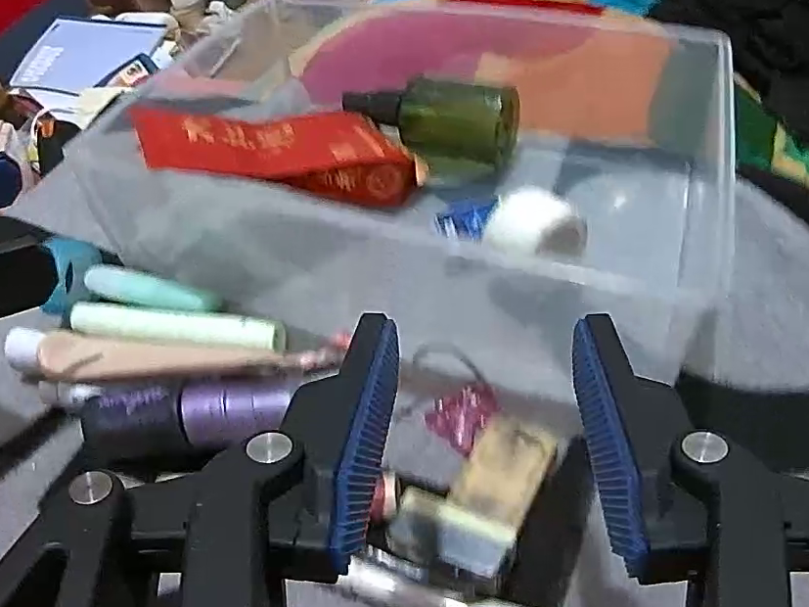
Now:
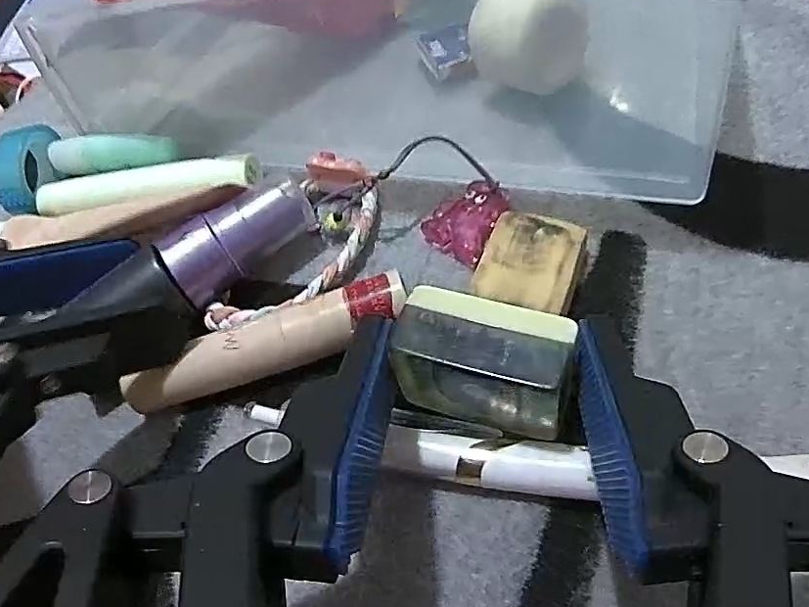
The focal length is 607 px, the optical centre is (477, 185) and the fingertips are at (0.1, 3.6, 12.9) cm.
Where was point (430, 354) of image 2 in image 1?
[416, 544]
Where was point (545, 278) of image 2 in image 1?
[518, 483]
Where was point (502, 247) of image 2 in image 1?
[488, 448]
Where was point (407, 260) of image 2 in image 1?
[409, 439]
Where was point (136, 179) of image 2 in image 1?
[170, 323]
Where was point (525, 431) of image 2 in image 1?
[494, 591]
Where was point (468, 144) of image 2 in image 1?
[469, 349]
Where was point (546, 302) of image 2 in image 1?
[516, 502]
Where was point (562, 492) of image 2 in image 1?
out of view
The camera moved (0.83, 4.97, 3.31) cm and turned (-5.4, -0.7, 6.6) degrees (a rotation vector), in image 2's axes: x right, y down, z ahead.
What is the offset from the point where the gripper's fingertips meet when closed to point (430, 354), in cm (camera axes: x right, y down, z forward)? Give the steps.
Match in image 1: (416, 544)
Lens distortion: too large to triangulate
Estimated depth: about 11.2 cm
Right of the camera = (x - centre x) * depth / focal length = (430 - 477) * 11.2 / 607 = -0.9 cm
Down from the camera = (y - centre y) * depth / focal length = (354 - 185) * 11.2 / 607 = 3.1 cm
Offset = (right, down, depth) - fingertips = (-0.9, 3.1, 11.2) - (0.1, 3.6, 12.9) = (-1.0, -0.5, -1.7) cm
Between the fingers? yes
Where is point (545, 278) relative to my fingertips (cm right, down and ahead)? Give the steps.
Match in image 1: (518, 483)
Lens distortion: too large to triangulate
Estimated depth: about 14.4 cm
Right of the camera = (x - centre x) * depth / focal length = (545 - 477) * 14.4 / 607 = 1.6 cm
Down from the camera = (y - centre y) * depth / focal length = (278 - 185) * 14.4 / 607 = 2.2 cm
Offset = (right, down, depth) - fingertips = (1.6, 2.2, 14.4) - (0.1, 3.6, 12.9) = (1.5, -1.4, 1.5) cm
Between the fingers? no
